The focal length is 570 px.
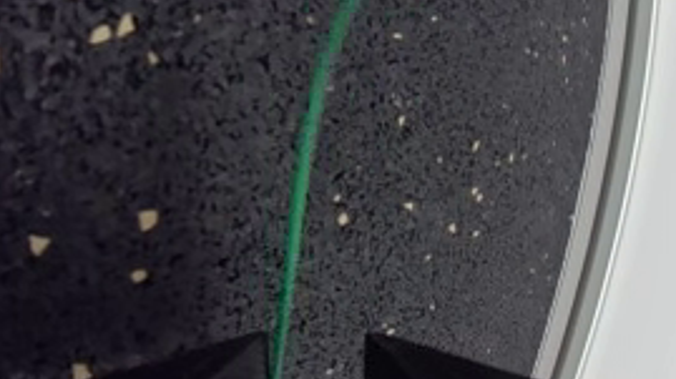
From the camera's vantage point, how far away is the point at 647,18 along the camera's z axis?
41.9 centimetres

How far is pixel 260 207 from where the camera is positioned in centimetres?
12.5

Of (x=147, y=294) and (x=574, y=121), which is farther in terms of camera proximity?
(x=574, y=121)

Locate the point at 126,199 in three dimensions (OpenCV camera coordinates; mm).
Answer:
(-38, 2, 97)

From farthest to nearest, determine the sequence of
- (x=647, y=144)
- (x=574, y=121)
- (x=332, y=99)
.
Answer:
(x=647, y=144) > (x=574, y=121) > (x=332, y=99)

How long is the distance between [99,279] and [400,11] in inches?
4.20

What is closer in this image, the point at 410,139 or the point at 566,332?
the point at 410,139

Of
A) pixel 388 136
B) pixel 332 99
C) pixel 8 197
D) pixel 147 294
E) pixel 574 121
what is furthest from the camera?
pixel 574 121

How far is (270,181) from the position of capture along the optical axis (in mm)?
127

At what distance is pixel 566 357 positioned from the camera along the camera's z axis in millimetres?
459

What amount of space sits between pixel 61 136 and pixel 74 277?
2.5cm

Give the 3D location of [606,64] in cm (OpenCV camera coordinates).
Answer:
(22.4, -10.5, 43.1)

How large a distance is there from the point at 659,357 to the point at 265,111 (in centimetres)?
48.2

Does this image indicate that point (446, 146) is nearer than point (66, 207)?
No

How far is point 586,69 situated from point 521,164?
0.120m

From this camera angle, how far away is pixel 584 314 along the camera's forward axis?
1.480 feet

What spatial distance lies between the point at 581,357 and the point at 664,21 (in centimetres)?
31.2

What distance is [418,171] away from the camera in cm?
18.0

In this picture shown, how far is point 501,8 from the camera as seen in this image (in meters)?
0.208

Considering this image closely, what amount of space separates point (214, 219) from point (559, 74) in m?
0.233

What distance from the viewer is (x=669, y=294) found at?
44.5 centimetres

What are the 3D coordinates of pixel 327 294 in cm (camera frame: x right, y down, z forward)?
(-0.3, 2.9, 15.4)

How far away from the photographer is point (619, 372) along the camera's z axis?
46.9 cm
